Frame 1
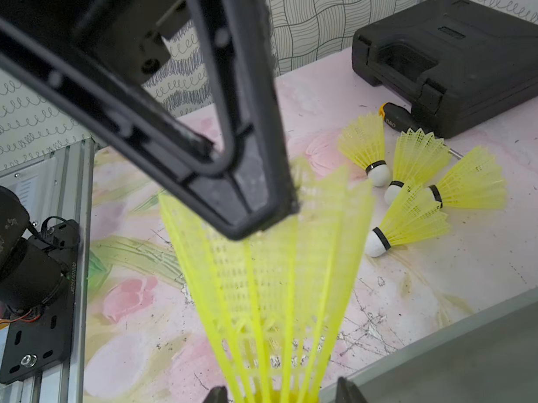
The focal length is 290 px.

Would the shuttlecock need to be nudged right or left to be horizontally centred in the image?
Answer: left
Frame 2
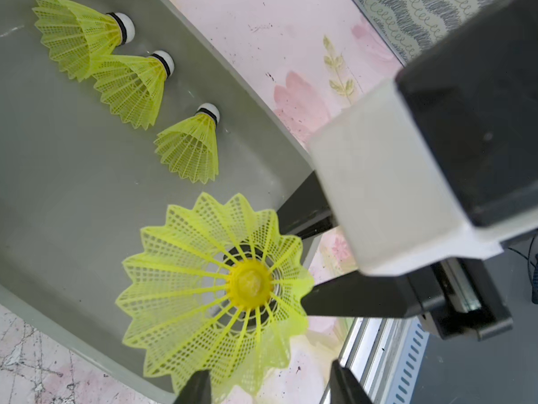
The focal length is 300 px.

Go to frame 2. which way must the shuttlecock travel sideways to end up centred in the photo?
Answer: right
